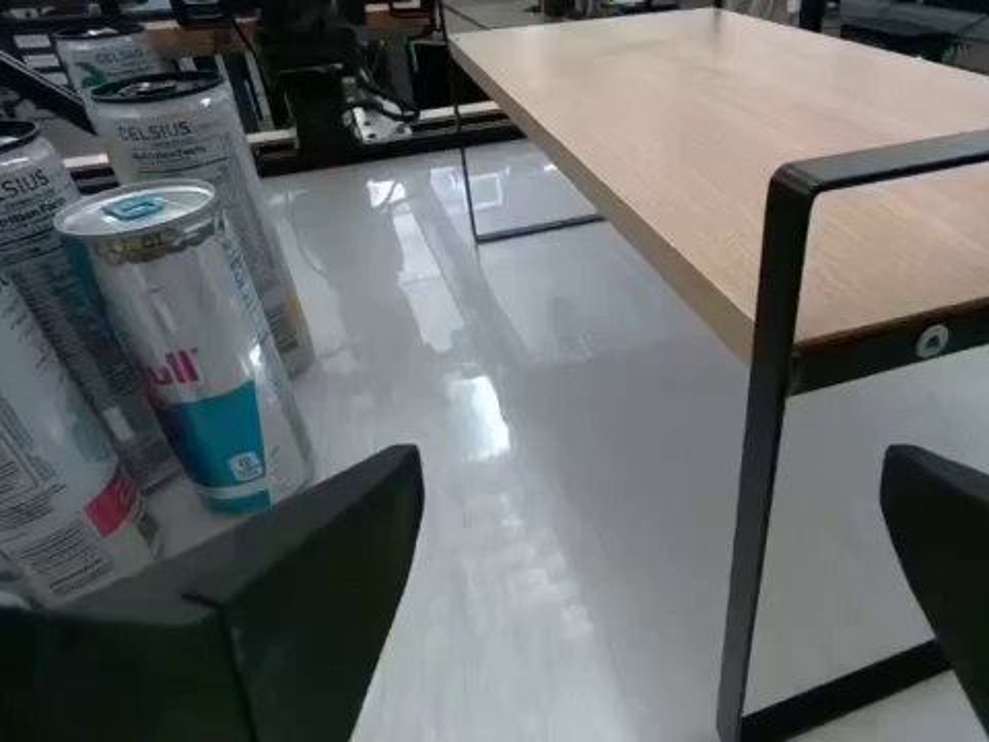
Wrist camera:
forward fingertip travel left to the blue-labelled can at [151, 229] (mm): 129
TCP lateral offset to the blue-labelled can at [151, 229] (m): 0.159 left
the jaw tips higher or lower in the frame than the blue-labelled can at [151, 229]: lower
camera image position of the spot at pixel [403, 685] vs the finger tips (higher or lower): lower
